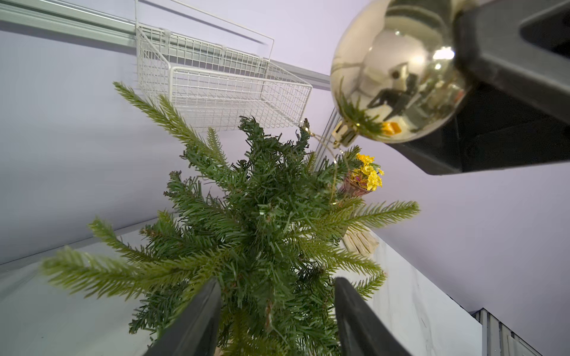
Q: From the wrist cam's point of view, where is the shiny mirrored ornament at column 398, row 70 relative to the gripper's aim, horizontally and vertically? Roughly is fine.
A: right: 4 cm, up: 9 cm
